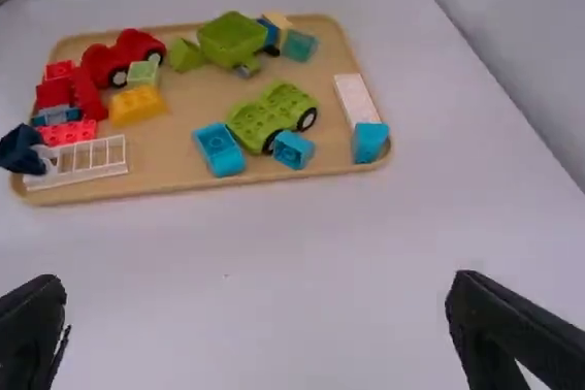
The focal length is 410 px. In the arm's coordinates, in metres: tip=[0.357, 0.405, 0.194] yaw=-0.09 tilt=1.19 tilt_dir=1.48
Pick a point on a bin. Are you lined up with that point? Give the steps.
Bin: pixel (232, 39)
Going straight down, the gripper lands: below the image
Error right in the image ≈ -0.028 m
Error up in the image ≈ 0.374 m
Image right, in the arm's axes = (cos(yaw), sin(yaw)) = (cos(-0.09), sin(-0.09)) = (0.996, -0.090)
Image up, in the arm's axes = (-sin(yaw), cos(yaw)) = (0.090, 0.996)
Move = error right × image right + error up × image up = -0.028 × (0.996, -0.090) + 0.374 × (0.090, 0.996) = (0.006, 0.375) m
New position = tip + move = (0.357, 0.405) + (0.006, 0.375) = (0.363, 0.780) m
Length of the move = √(0.006² + 0.375²) = 0.375 m
Lined up (within 0.02 m)? 0.375 ≥ 0.02, so no
